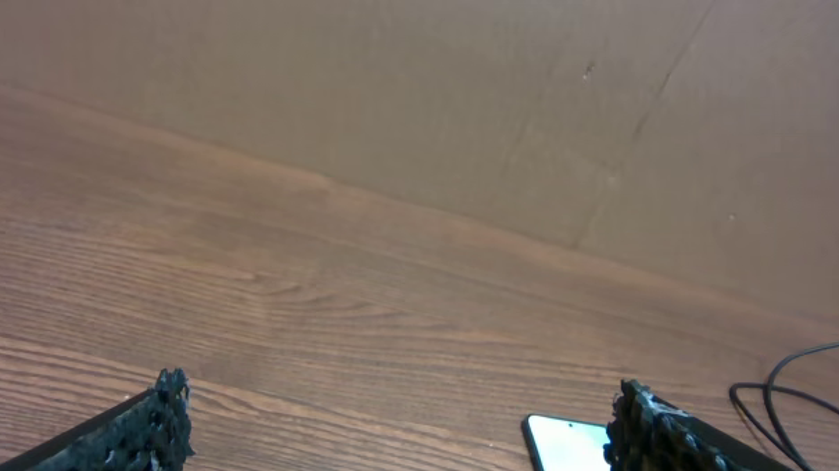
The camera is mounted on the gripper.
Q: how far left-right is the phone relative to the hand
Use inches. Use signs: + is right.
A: 4.5
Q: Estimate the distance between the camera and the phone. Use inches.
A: 11.9
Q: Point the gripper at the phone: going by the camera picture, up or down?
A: down
